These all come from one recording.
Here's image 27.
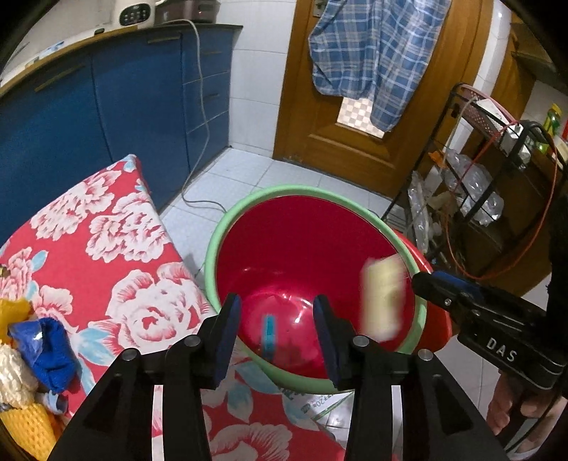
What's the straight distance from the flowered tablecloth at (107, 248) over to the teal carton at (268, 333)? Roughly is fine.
The distance separating the flowered tablecloth at (107, 248) and the teal carton at (268, 333) is roughly 31 centimeters.
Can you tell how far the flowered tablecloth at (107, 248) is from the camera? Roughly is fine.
The z-distance from the camera to the flowered tablecloth at (107, 248) is 17 centimeters.
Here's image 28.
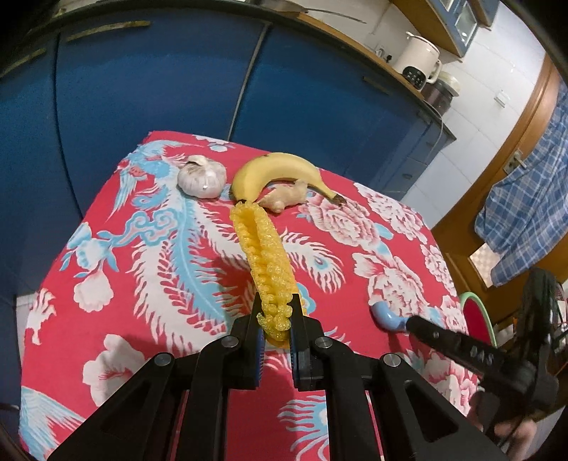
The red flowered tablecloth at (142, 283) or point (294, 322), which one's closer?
In this photo, of point (294, 322) and the red flowered tablecloth at (142, 283), the one closer to the camera is point (294, 322).
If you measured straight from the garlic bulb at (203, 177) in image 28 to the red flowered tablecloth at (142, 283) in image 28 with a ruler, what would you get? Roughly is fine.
The red flowered tablecloth at (142, 283) in image 28 lies at a distance from the garlic bulb at (203, 177) in image 28 of about 12 centimeters.
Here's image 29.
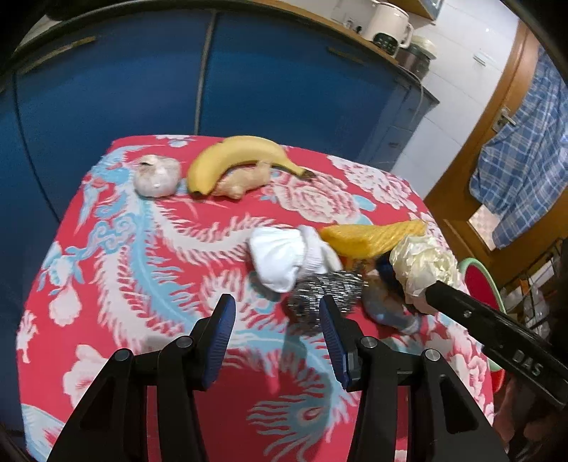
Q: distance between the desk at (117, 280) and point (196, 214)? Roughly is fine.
The estimated distance from point (196, 214) to the desk at (117, 280) is 10 centimeters.
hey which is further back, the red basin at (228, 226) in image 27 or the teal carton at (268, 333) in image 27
In terms of distance to the camera, between the red basin at (228, 226) in image 27 and the teal carton at (268, 333) in image 27 the larger belongs to the teal carton.
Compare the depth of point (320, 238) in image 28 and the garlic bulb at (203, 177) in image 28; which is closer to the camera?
Out of point (320, 238) in image 28 and the garlic bulb at (203, 177) in image 28, closest to the camera is the garlic bulb at (203, 177) in image 28.
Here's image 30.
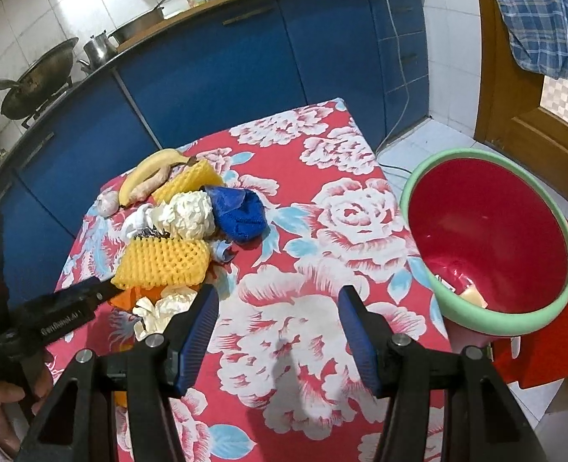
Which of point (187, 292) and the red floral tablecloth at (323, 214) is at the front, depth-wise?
Of the two, point (187, 292) and the red floral tablecloth at (323, 214), the one nearest the camera is point (187, 292).
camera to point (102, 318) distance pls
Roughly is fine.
Relative to the camera, point (102, 318) sits at a depth of 26 centimeters.
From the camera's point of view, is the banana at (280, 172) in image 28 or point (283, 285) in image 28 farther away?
Of the two, point (283, 285) in image 28 and the banana at (280, 172) in image 28, the farther is the banana at (280, 172) in image 28.
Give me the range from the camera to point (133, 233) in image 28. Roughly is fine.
Along the camera's viewing axis, point (133, 233) in image 28 is 17 centimeters out.
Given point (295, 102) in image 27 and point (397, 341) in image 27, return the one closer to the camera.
Of point (295, 102) in image 27 and point (397, 341) in image 27, nearest the camera position is point (397, 341) in image 27.
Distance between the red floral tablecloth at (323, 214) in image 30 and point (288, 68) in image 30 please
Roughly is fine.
The segment joining the red floral tablecloth at (323, 214) in image 30 and point (288, 68) in image 30 has a length of 61 centimeters.
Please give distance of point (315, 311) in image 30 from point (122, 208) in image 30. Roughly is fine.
Point (315, 311) in image 30 and point (122, 208) in image 30 are 39 centimeters apart.
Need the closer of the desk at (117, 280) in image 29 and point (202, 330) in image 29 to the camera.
The desk at (117, 280) in image 29 and point (202, 330) in image 29 differ in depth, and the closer of them is point (202, 330) in image 29.
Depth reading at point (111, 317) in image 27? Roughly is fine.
The estimated depth of point (111, 317) in image 27 from the camera is 14 centimeters.
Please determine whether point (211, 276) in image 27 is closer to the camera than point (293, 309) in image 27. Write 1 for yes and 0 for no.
1
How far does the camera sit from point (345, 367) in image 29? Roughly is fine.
The distance between the lens and point (345, 367) in image 29 is 7 centimeters.
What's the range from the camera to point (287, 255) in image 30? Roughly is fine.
The depth of point (287, 255) in image 30 is 24 centimeters.
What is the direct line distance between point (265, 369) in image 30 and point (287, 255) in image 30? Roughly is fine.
A straight line from point (265, 369) in image 30 to point (287, 255) in image 30 would be 11 centimeters long.
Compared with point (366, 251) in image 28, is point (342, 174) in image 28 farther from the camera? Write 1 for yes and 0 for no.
1
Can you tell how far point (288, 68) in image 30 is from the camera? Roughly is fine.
Seen from the camera, point (288, 68) in image 30 lies at a depth of 66 centimeters.
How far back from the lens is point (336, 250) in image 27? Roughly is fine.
Point (336, 250) in image 27 sits 35 centimeters from the camera.
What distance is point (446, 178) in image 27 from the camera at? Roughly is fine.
The range from the camera to point (446, 178) in image 27 is 44 centimeters.
